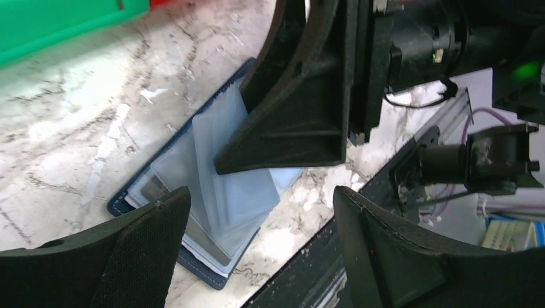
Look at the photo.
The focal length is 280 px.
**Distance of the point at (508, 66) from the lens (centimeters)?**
18.5 cm

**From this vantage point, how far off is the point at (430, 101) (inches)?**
20.0 in

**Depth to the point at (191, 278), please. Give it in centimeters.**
19.6 cm

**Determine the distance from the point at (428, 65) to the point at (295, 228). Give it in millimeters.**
176 mm

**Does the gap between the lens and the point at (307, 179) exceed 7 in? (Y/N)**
Y

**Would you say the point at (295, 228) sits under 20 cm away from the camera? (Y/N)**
N

